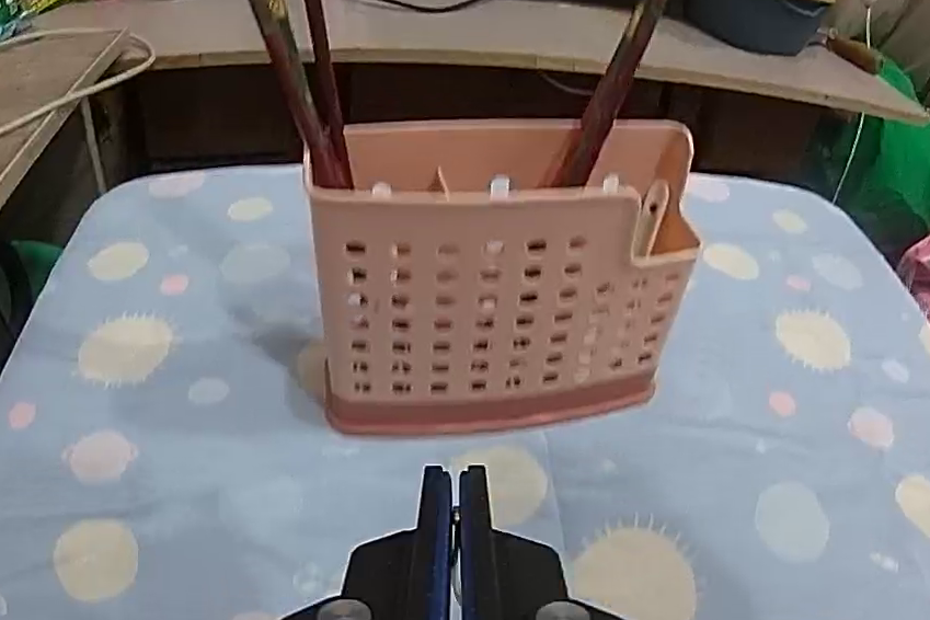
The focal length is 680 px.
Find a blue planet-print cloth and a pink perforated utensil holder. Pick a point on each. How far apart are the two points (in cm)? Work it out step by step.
Blue planet-print cloth: at (815, 490), depth ≈ 33.2 cm
Pink perforated utensil holder: at (481, 297), depth ≈ 29.9 cm
Offset across the image ≈ 21.9 cm
Depth offset = 33.2 − 29.9 = 3.3 cm
Straight-line distance = √(offset across the image² + depth offset²) = √(21.9² + 3.3²) = 22.1 cm
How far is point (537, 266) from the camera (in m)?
0.290
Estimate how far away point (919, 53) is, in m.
1.159
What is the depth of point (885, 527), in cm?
31.2
